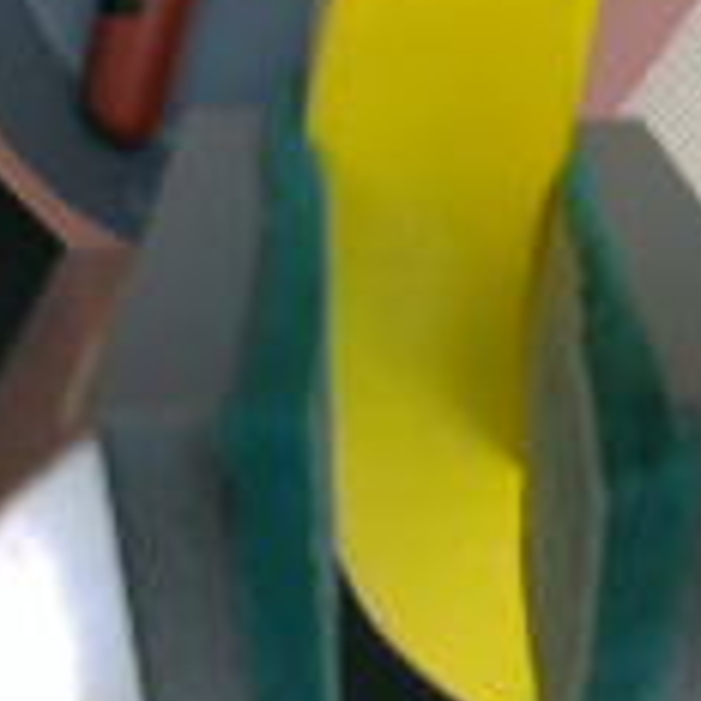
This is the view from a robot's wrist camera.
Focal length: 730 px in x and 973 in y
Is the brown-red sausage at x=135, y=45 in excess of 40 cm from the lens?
No
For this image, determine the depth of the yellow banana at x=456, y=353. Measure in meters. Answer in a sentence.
From where the picture was taken, the yellow banana at x=456, y=353 is about 0.080 m away.
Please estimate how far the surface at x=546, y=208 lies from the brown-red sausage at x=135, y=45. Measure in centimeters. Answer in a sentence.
The estimated distance from the brown-red sausage at x=135, y=45 to the surface at x=546, y=208 is 16.3 cm.
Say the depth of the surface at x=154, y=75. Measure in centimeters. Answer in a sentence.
The surface at x=154, y=75 sits 21.2 cm from the camera.
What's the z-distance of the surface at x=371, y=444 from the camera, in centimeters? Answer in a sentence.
The range from the camera to the surface at x=371, y=444 is 8.4 cm.
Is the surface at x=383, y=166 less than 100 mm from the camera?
Yes
